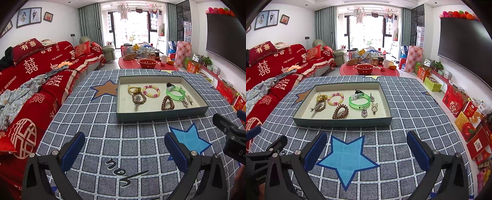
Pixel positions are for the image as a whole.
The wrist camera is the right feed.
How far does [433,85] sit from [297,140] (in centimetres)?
204.4

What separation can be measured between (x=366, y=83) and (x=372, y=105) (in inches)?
4.69

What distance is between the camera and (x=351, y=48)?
160.26 inches

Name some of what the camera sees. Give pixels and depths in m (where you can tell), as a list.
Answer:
- red round table [386,73]: 0.923 m
- green bangle [359,101]
- blue star [347,158]: 0.180 m
- metal clip [319,106]: 0.301 m
- shallow grey-green tray [341,122]: 0.230 m
- brown coil hair tie [340,111]

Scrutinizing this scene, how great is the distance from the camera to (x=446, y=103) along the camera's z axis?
1.190m

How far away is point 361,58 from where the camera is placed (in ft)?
3.965

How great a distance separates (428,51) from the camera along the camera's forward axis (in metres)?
1.881

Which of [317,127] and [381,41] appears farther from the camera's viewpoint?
[381,41]

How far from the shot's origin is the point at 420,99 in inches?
13.96

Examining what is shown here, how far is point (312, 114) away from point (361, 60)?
45.02 inches

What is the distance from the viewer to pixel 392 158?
179 millimetres

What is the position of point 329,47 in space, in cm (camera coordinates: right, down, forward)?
(-113.1, -174.6, 231.0)

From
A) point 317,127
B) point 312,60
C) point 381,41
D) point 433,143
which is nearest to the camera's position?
point 433,143

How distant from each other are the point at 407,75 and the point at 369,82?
2.113 m

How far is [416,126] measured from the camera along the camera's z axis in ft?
0.815

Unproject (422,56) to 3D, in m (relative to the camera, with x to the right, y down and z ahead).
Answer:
(1.565, -1.338, 2.040)

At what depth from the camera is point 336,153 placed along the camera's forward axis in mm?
188

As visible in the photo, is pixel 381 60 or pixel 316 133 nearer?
pixel 316 133
